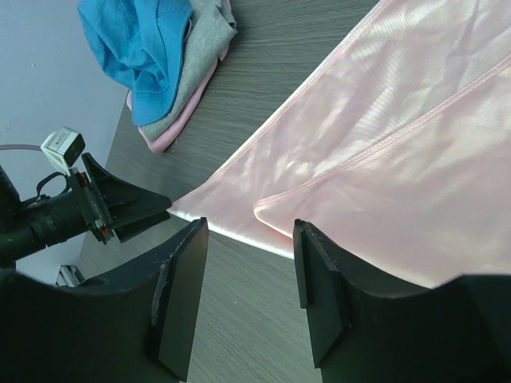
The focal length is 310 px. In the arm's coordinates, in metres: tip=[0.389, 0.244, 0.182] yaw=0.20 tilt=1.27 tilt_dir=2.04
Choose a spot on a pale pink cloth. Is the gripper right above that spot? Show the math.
Pale pink cloth: pixel (386, 152)
Where the gripper would land: (376, 254)
Gap right in the picture ≈ 0.020 m
Gap up in the picture ≈ 0.088 m
Picture right, in the arm's axes = (cos(yaw), sin(yaw)) = (cos(0.20), sin(0.20)) = (0.980, 0.199)
Picture up, in the arm's axes = (-sin(yaw), cos(yaw)) = (-0.199, 0.980)
Move = gap right · picture right + gap up · picture up = 0.020 · (0.980, 0.199) + 0.088 · (-0.199, 0.980) = (0.002, 0.090) m
Goal = tip + move = (0.389, 0.244) + (0.002, 0.090) = (0.391, 0.334) m
Distance to move = √(0.002² + 0.090²) = 0.090 m
Lined up (within 0.02 m)? 0.090 ≥ 0.02, so no
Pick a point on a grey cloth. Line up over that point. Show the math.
Grey cloth: pixel (213, 25)
Where the gripper would land: (376, 254)
Gap right in the picture ≈ -0.157 m
Gap up in the picture ≈ 0.297 m
Picture right, in the arm's axes = (cos(yaw), sin(yaw)) = (cos(0.20), sin(0.20)) = (0.980, 0.199)
Picture up, in the arm's axes = (-sin(yaw), cos(yaw)) = (-0.199, 0.980)
Move = gap right · picture right + gap up · picture up = -0.157 · (0.980, 0.199) + 0.297 · (-0.199, 0.980) = (-0.213, 0.260) m
Goal = tip + move = (0.389, 0.244) + (-0.213, 0.260) = (0.176, 0.504) m
Distance to move = √((-0.213)² + 0.260²) = 0.336 m
Lined up to begin with (within 0.02 m)? 0.336 ≥ 0.02, so no
